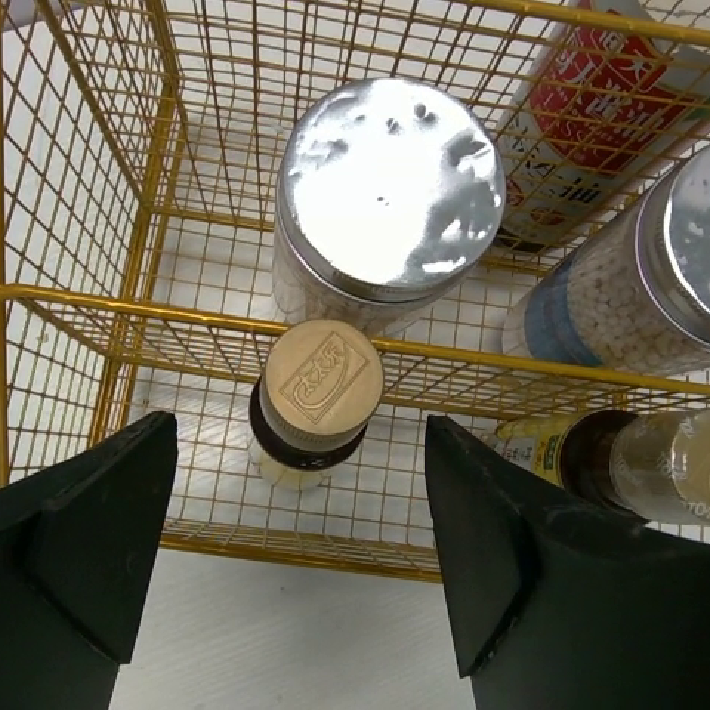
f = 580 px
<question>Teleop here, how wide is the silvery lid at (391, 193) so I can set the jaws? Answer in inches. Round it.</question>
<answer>2 in</answer>
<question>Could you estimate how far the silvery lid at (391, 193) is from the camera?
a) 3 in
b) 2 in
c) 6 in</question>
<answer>c)</answer>
